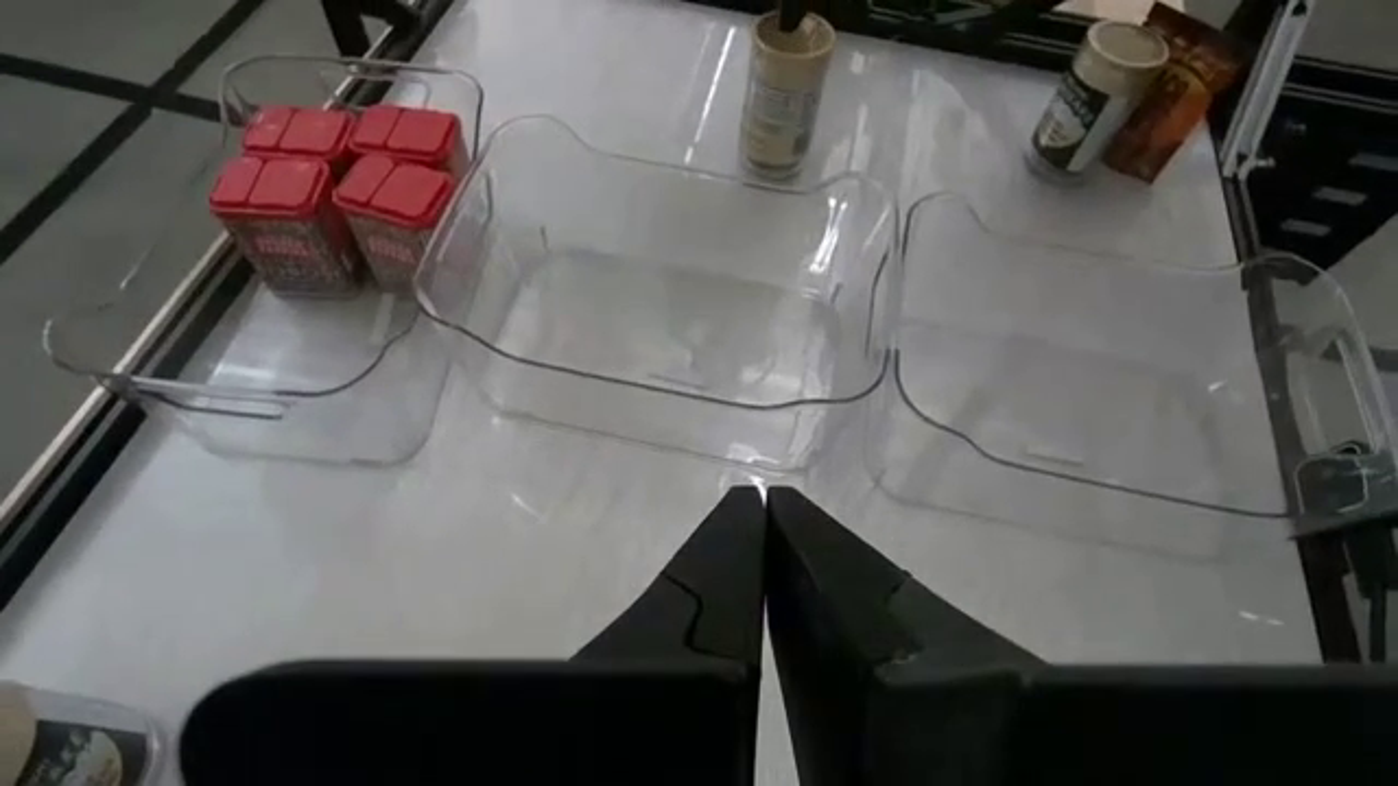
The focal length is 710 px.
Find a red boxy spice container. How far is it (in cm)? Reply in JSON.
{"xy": [293, 132], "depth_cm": 45.3}
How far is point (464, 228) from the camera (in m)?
0.424
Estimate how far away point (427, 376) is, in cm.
46.7
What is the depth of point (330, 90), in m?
0.605
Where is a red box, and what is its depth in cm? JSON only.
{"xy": [269, 197], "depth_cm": 42.4}
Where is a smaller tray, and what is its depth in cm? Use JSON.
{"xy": [1104, 372], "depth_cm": 49.7}
